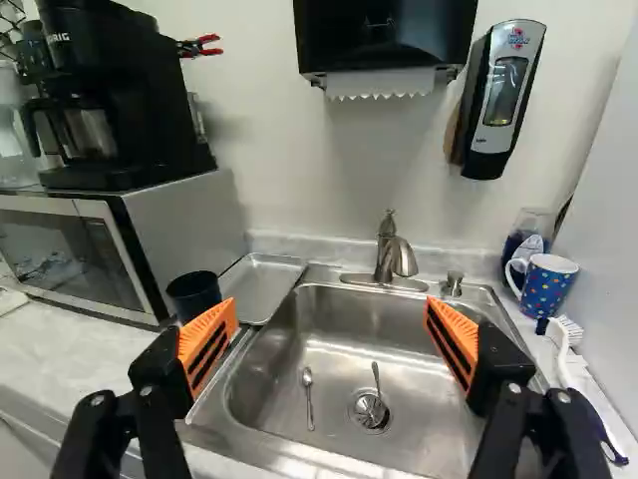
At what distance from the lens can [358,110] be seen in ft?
2.07

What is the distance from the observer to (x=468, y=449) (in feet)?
1.64

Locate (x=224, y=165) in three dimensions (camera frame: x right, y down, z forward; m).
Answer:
(-0.343, -0.280, 0.785)

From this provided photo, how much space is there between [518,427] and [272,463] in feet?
1.22

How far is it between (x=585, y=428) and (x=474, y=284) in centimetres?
70.0

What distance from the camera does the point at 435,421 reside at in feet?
1.84

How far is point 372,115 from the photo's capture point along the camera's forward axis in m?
0.63

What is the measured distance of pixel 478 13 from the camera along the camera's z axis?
18.97 inches

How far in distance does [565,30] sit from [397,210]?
1.680ft

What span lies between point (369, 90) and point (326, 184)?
317 mm

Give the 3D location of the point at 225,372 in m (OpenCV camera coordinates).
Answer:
(-0.199, 0.240, 0.459)

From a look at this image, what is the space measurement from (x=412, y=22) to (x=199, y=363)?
519 mm

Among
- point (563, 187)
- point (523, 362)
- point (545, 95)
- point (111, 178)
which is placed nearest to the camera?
point (523, 362)

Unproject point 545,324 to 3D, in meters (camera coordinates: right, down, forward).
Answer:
(0.482, 0.167, 0.514)

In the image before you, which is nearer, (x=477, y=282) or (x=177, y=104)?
(x=177, y=104)

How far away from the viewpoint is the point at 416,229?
0.73 m

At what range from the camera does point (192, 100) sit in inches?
23.97

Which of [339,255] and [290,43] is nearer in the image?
[290,43]

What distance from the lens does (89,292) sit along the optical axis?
1.783ft

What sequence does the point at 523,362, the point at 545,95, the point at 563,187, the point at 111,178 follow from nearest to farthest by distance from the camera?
the point at 523,362
the point at 111,178
the point at 545,95
the point at 563,187

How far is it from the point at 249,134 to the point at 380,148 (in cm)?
39.8

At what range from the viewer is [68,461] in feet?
0.25

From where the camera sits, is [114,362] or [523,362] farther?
[114,362]
